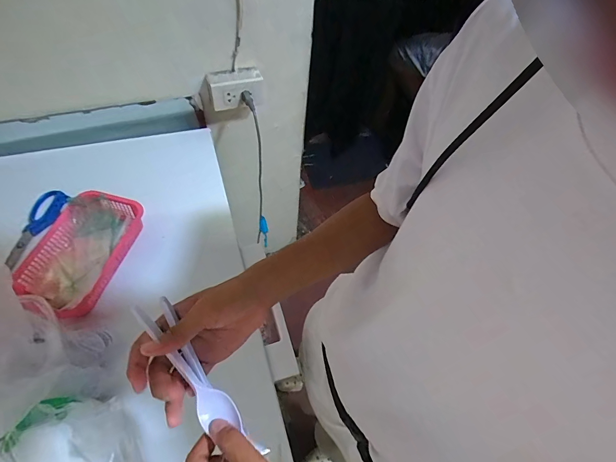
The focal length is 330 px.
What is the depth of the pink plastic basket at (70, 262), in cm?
56.8
